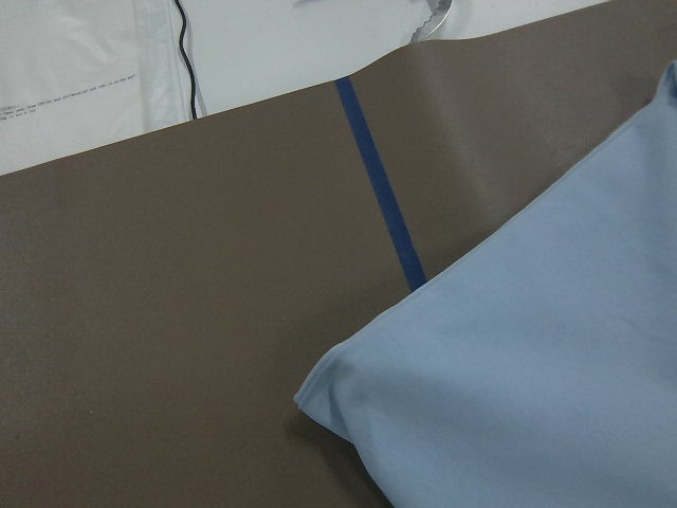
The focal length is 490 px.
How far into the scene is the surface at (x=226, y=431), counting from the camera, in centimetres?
24.4 centimetres

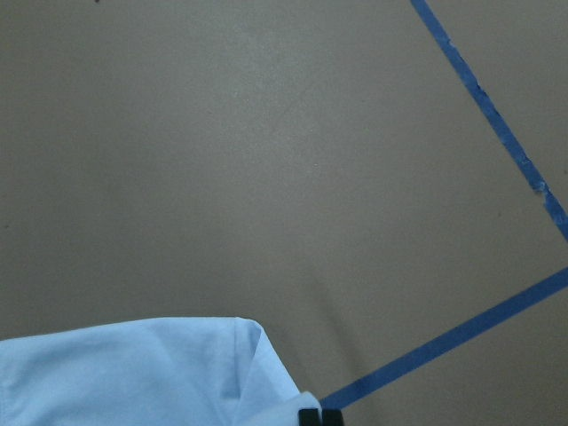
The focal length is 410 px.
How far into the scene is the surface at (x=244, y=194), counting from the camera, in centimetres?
27.0 centimetres

